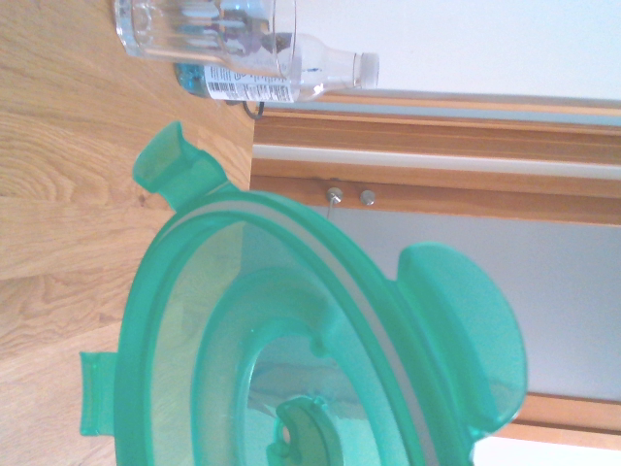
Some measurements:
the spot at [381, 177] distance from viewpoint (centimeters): 294.5
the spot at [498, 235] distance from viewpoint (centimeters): 282.6
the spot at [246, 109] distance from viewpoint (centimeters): 87.0
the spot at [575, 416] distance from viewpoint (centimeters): 257.6
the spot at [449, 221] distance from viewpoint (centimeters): 285.5
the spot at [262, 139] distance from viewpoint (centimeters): 282.7
